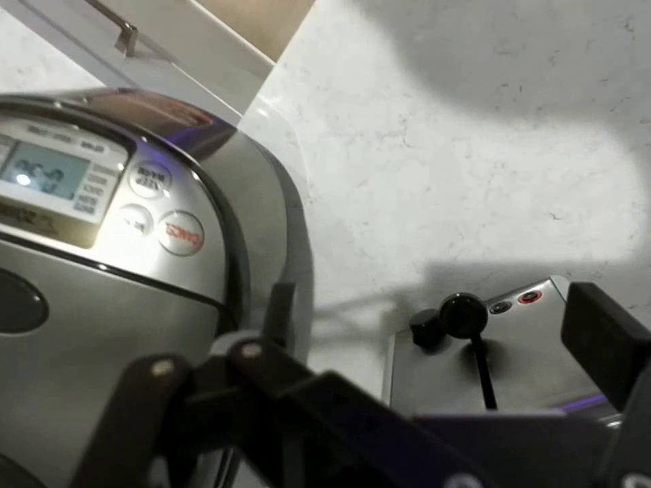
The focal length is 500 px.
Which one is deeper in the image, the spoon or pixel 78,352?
Can't see any spoon
Camera-to-pixel 342,324 range in inches? Number only.
17.4
I'm trying to tell which is farther from the camera, pixel 559,465 or the round black lever knob.
round black lever knob
